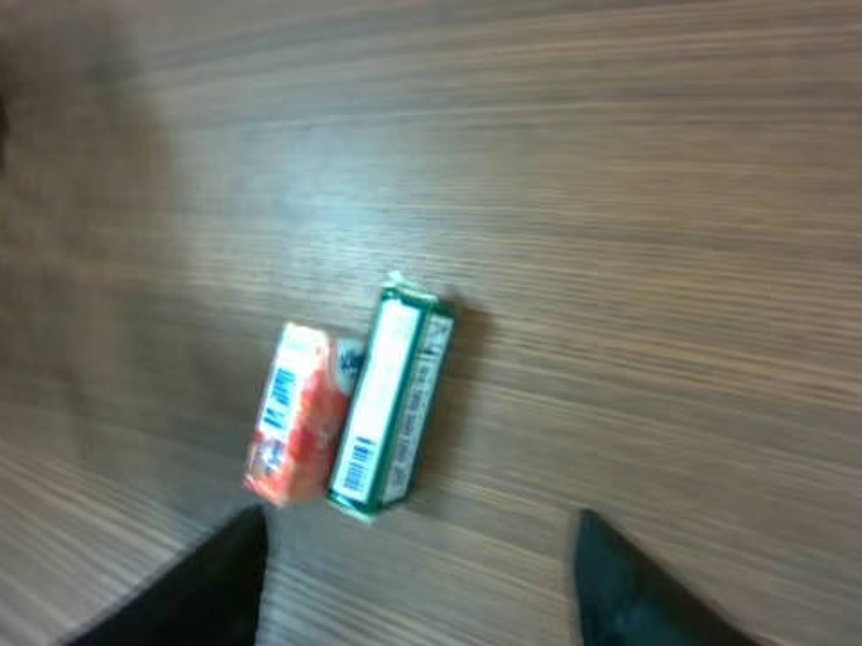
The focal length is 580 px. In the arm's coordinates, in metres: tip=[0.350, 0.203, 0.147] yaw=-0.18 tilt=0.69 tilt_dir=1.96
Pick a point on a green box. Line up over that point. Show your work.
Green box: pixel (412, 331)
Where the gripper would land: (577, 455)
Gap right in the image ~ -0.059 m
Gap up in the image ~ 0.050 m
Image right, in the arm's axes = (cos(yaw), sin(yaw)) = (cos(-0.18), sin(-0.18)) = (0.984, -0.179)
Image up, in the arm's axes = (-sin(yaw), cos(yaw)) = (0.179, 0.984)
Move = gap right * image right + gap up * image up = -0.059 * (0.984, -0.179) + 0.050 * (0.179, 0.984) = (-0.049, 0.060) m
Goal = tip + move = (0.350, 0.203) + (-0.049, 0.060) = (0.301, 0.263) m
Distance to move = sqrt((-0.049)**2 + 0.060**2) = 0.077 m
Lined up before moving (within 0.02 m)? 0.077 >= 0.02, so no
